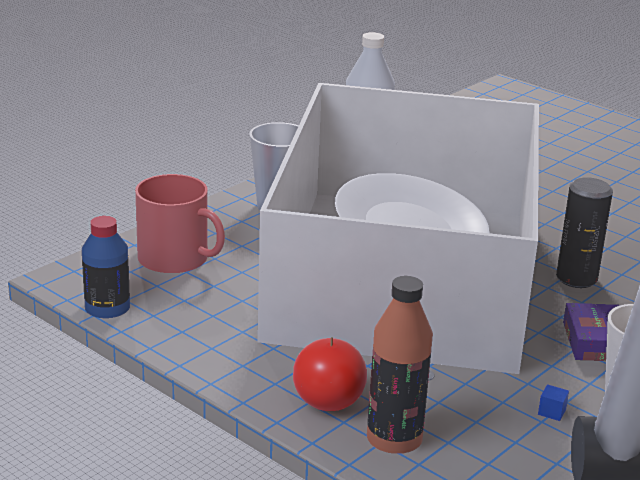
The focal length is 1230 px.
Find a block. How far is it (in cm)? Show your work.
Location: (553, 402)
Edge pixels: (549, 417), (557, 387)
Apparent size = sqrt((557 - 549)**2 + (417 - 387)**2) = 31 px
Physical size ~ 3.3 cm
Distance = focal length * physical size / apparent size = 1230 * 3.3 / 31 = 130.9 cm
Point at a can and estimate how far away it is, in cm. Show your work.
Location: (584, 232)
Edge pixels: (576, 287), (592, 178)
Apparent size = sqrt((592 - 576)**2 + (287 - 178)**2) = 110 px
Physical size ~ 14.1 cm
Distance = focal length * physical size / apparent size = 1230 * 14.1 / 110 = 157.7 cm
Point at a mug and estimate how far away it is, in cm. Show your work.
Location: (174, 225)
Edge pixels: (178, 174), (181, 272)
Apparent size = sqrt((181 - 178)**2 + (272 - 174)**2) = 98 px
Physical size ~ 13.1 cm
Distance = focal length * physical size / apparent size = 1230 * 13.1 / 98 = 164.4 cm
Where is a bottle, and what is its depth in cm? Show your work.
Location: (400, 371)
Edge pixels: (372, 362), (429, 367)
Apparent size = sqrt((429 - 372)**2 + (367 - 362)**2) = 57 px
Physical size ~ 5.6 cm
Distance = focal length * physical size / apparent size = 1230 * 5.6 / 57 = 120.8 cm
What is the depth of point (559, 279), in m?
1.57
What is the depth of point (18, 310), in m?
2.70
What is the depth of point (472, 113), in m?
1.67
